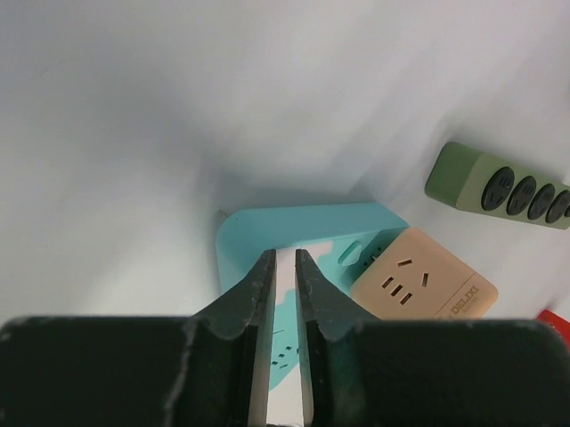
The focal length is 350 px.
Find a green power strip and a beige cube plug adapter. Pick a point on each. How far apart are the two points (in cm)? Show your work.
Green power strip: pixel (469, 180), depth ≈ 24.3 cm
Beige cube plug adapter: pixel (416, 280), depth ≈ 18.7 cm
Difference in the image plane ≈ 8.3 cm
Depth difference = 24.3 - 18.7 = 5.6 cm
Straight-line distance = √(difference in the image plane² + depth difference²) = √(8.3² + 5.6²) = 10.0 cm
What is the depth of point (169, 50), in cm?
14.3
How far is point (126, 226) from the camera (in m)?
0.17
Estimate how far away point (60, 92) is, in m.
0.13
